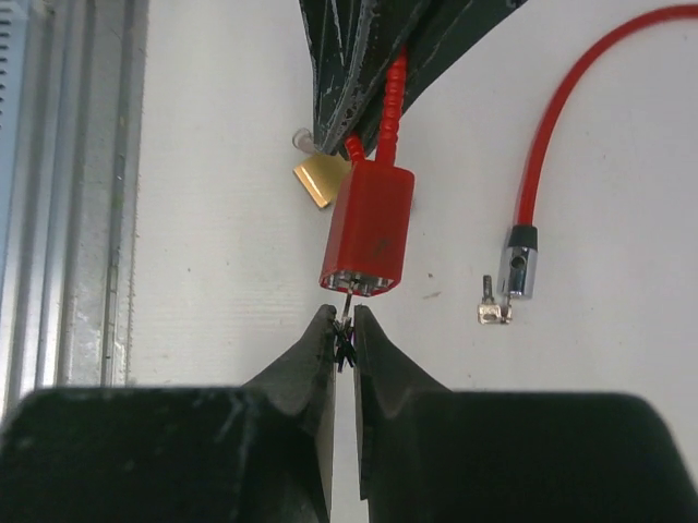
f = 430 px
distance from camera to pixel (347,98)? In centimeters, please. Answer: 13.0
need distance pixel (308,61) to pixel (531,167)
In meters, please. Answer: 0.217
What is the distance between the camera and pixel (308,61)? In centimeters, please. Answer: 36.8
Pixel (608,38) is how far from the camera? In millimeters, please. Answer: 413
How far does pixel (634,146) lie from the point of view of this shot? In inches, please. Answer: 15.8
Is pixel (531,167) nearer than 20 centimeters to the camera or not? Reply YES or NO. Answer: NO.
